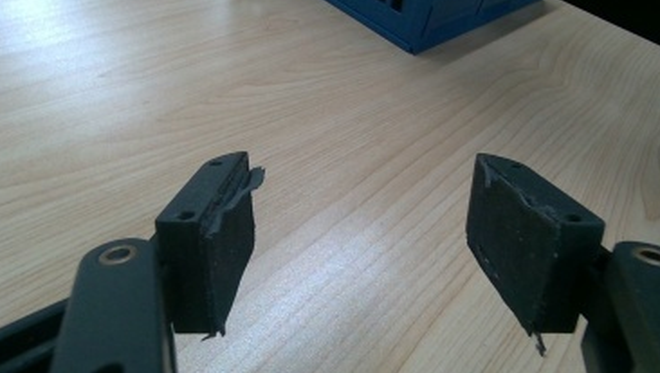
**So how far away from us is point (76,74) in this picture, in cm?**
About 23.7 cm from the camera.

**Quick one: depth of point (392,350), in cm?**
15.7 cm, roughly.

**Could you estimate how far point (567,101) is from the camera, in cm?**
Maybe 30.4 cm.

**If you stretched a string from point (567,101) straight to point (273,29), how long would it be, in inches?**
Roughly 9.4 in.

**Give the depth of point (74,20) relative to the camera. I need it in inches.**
Depth: 10.8 in.

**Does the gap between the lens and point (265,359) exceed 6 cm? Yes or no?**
yes

